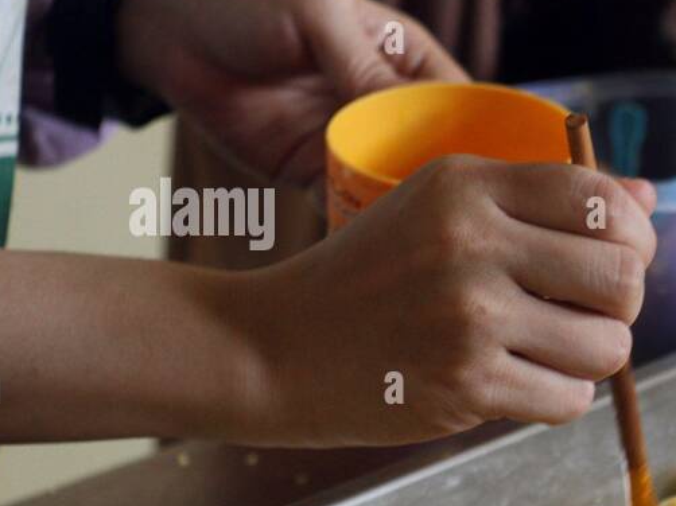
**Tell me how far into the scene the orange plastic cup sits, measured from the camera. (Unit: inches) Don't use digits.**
Thirty-eight inches.

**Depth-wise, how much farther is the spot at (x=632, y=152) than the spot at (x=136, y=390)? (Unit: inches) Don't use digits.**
Fifteen inches.

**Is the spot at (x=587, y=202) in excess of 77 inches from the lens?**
No.

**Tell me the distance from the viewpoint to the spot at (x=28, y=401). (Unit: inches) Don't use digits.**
Thirty-two inches.

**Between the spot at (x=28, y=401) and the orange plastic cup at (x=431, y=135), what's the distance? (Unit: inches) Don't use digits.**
Seven inches.

